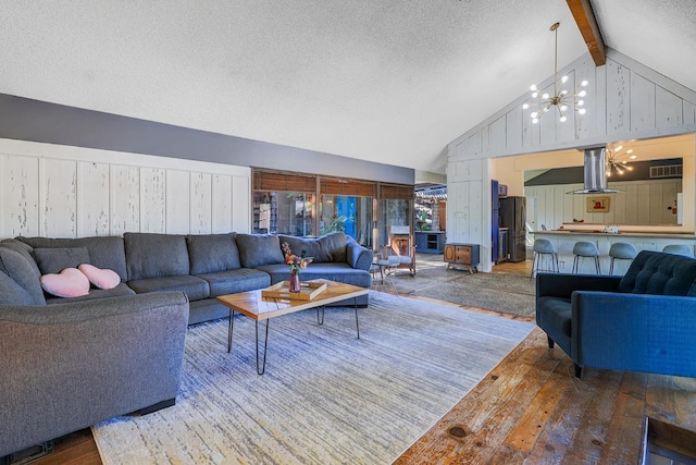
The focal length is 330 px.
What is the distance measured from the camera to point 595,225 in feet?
21.9

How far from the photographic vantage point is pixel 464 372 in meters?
2.44

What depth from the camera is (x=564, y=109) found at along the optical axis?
5836 mm

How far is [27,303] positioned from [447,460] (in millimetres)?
2500

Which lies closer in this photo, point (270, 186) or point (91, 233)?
point (91, 233)

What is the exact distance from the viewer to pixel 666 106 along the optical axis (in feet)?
16.7

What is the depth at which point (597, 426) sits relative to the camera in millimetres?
1815

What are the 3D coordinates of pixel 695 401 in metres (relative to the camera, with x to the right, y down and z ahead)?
(2.19, 1.06, 2.06)

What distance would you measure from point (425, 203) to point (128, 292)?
34.8 feet

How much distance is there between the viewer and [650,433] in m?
1.80

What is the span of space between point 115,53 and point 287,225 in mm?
3289

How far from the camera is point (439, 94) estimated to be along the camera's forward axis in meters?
5.46

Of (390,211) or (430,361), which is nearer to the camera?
(430,361)

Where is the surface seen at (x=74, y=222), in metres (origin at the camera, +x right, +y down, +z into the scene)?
(-3.09, -0.11, 3.69)

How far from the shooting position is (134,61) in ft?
10.7

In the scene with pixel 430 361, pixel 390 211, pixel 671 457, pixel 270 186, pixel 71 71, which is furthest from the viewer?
pixel 390 211

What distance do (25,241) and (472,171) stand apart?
7276 mm

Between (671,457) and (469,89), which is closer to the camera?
(671,457)

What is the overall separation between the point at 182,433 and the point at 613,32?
6.96m

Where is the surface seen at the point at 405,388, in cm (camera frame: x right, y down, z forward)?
(39, 106, 222)

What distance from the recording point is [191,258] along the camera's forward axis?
399 centimetres

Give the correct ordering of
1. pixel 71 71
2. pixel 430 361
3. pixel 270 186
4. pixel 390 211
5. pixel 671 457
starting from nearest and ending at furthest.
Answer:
pixel 671 457 < pixel 430 361 < pixel 71 71 < pixel 270 186 < pixel 390 211

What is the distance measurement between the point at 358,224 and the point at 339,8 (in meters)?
4.42
